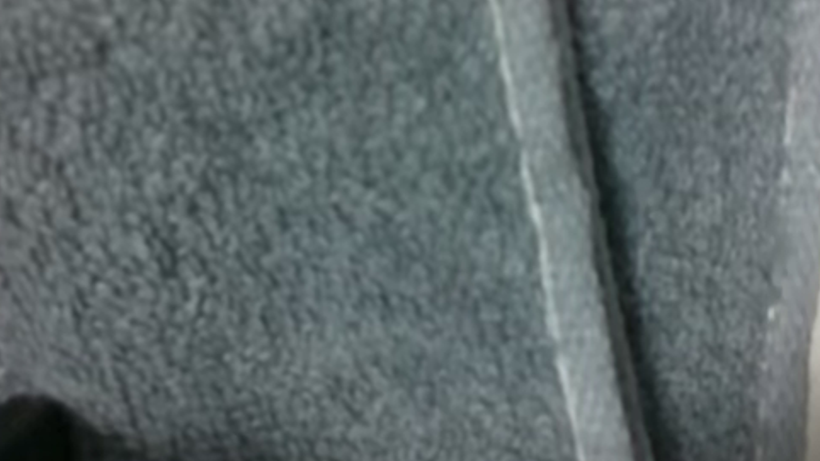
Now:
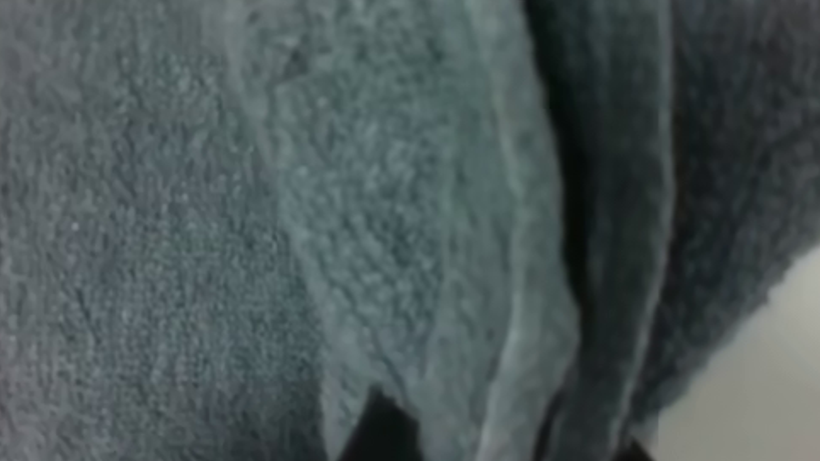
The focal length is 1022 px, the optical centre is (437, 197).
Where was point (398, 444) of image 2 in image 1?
on the gripper
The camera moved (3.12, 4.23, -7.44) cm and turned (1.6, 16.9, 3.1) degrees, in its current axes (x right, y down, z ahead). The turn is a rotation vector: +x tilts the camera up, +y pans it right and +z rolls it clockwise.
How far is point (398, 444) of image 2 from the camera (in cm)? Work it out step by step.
Match in image 1: it moves with the camera, so can't triangulate
Depth ≈ 10.0 cm
